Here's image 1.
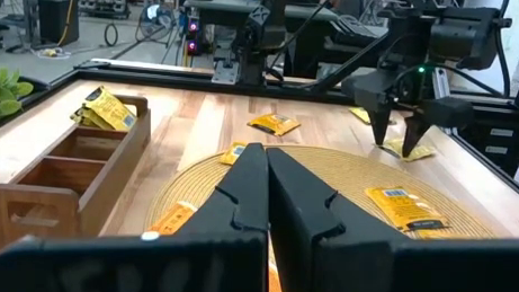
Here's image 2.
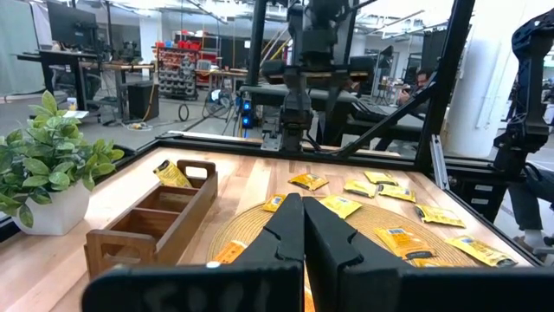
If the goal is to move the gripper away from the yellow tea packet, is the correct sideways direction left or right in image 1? right
